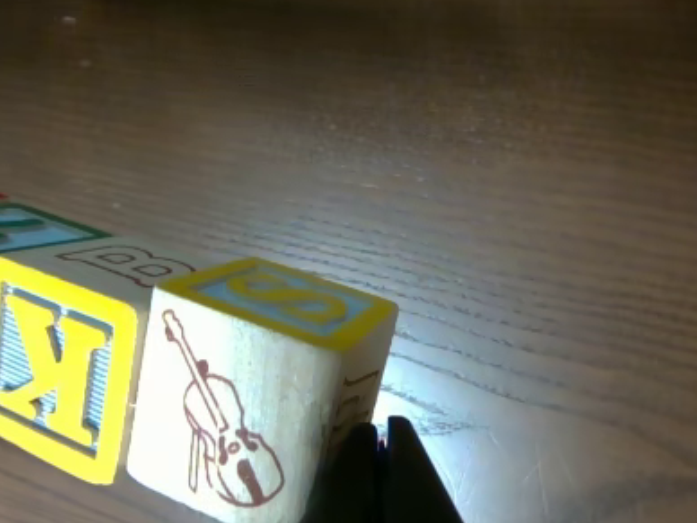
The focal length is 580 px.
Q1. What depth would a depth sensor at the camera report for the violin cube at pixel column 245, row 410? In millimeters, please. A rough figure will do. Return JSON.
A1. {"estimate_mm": 81}

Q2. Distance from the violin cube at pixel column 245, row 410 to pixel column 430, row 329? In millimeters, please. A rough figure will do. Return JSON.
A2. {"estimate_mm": 145}

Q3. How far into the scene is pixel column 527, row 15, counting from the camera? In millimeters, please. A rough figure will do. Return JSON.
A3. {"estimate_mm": 189}

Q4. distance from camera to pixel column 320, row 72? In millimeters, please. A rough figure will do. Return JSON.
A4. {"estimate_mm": 210}

